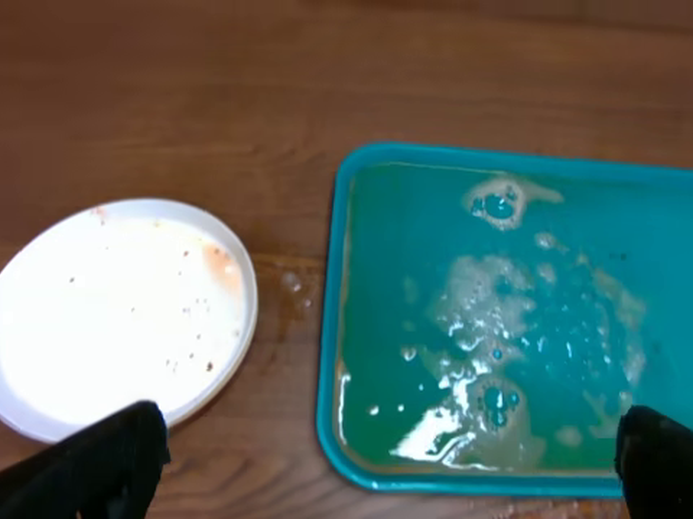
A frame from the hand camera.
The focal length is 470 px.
Would moving the gripper 0.4 metres in its pointing direction leave it still before the plate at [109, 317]? Answer yes or no.
=> no
Check whether the plate lies right of the TCP. Answer yes or no.
=> no
